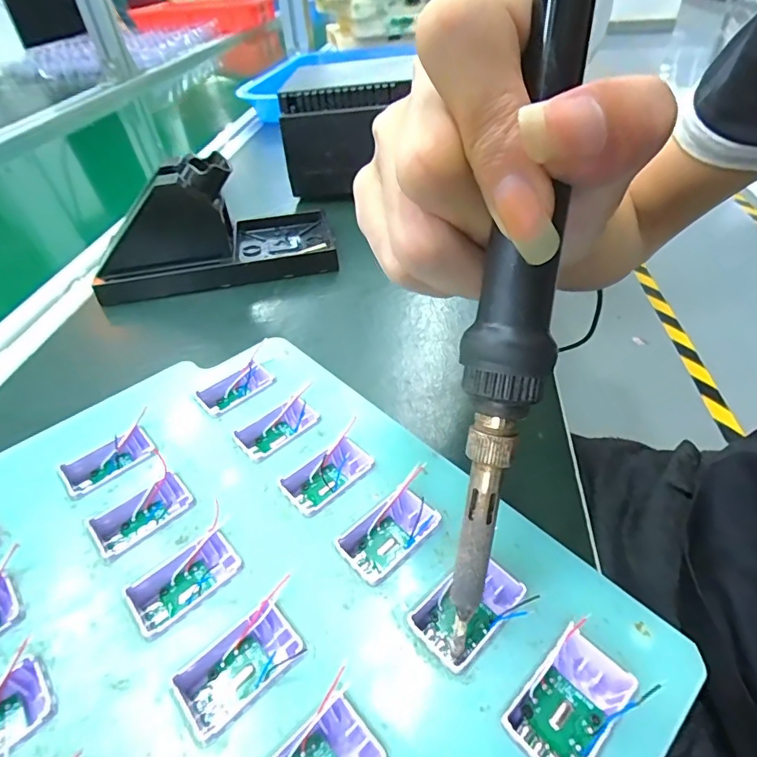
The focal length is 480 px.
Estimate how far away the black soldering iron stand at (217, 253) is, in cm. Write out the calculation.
Edge pixels: (92, 284), (336, 247)
Actual span ≈ 16.7 cm
Span in the image = √((336 − 92)² + (284 − 247)²) = 247 px
Distance = focal length × actual span ÷ span in the image = 480 × 16.7 ÷ 247 = 32.5 cm
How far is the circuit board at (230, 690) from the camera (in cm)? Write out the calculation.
Edge pixels: (263, 647), (195, 721)
Actual span ≈ 2.7 cm
Span in the image = √((263 − 195)² + (721 − 647)²) = 100 px
Distance = focal length × actual span ÷ span in the image = 480 × 2.7 ÷ 100 = 13.0 cm
